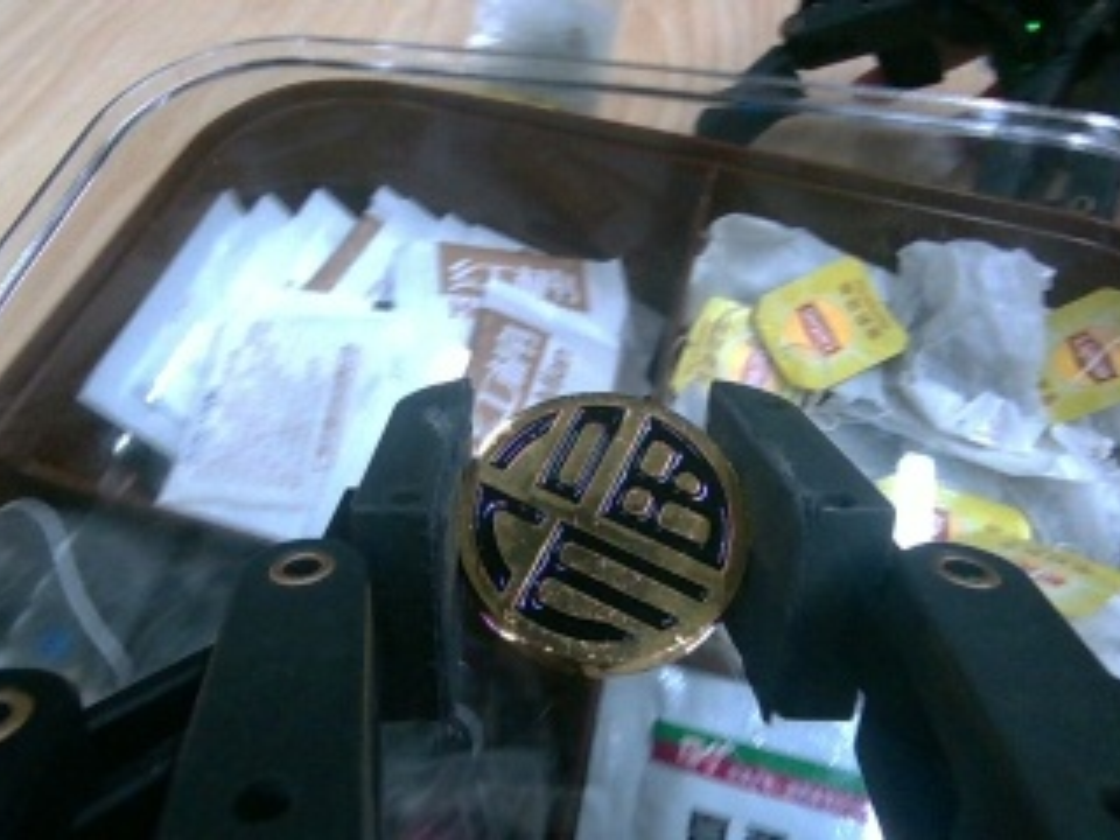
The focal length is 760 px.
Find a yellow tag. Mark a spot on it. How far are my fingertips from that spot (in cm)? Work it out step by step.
Where the fingertips would meet: at (582, 471), depth ≈ 11.4 cm
Yellow tag: at (831, 330), depth ≈ 18.6 cm
Ahead = object depth - fingertip depth = 18.6 - 11.4 = 7.2 cm
Right of the fingertips ≈ 6.7 cm
Down from the fingertips ≈ -3.0 cm
Total distance = √(ahead² + right² + down²) = √(7.2² + 6.7² + (-3.0)²) = 10.3 cm
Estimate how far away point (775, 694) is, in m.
0.08
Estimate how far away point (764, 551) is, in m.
0.09
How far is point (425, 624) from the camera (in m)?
0.08
